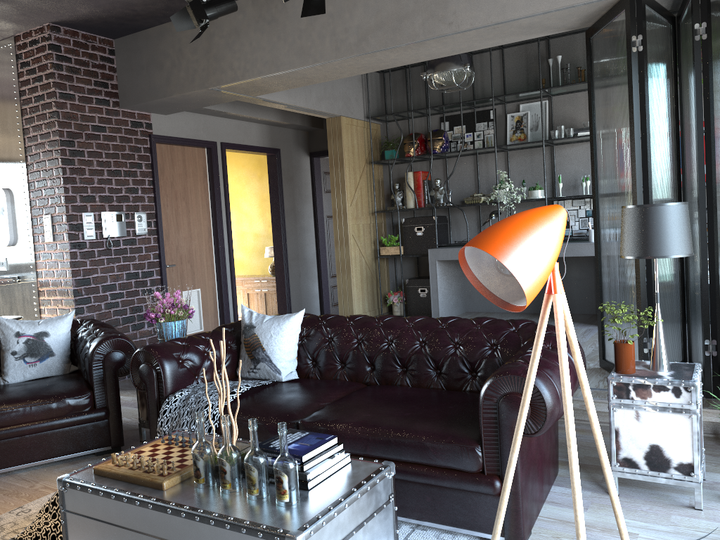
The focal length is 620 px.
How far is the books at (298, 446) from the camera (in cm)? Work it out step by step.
Edges: (259, 447), (337, 439)
True size ≈ 31.4 cm
Apparent size = sqrt((337 - 259)^2 + (447 - 439)^2) = 78 px
Depth = focal length * true size / apparent size = 620 * 31.4 / 78 = 249.6 cm
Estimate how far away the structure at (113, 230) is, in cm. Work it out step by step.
Edges: (107, 211), (111, 248)
True size ≈ 37.1 cm
Apparent size = sqrt((111 - 107)^2 + (248 - 211)^2) = 37 px
Depth = focal length * true size / apparent size = 620 * 37.1 / 37 = 621.7 cm
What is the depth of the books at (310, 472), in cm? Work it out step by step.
Edges: (266, 474), (350, 457)
True size ≈ 34.0 cm
Apparent size = sqrt((350 - 266)^2 + (474 - 457)^2) = 86 px
Depth = focal length * true size / apparent size = 620 * 34.0 / 86 = 245.1 cm
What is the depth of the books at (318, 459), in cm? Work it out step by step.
Edges: (299, 469), (343, 445)
True size ≈ 20.0 cm
Apparent size = sqrt((343 - 299)^2 + (469 - 445)^2) = 50 px
Depth = focal length * true size / apparent size = 620 * 20.0 / 50 = 248.0 cm
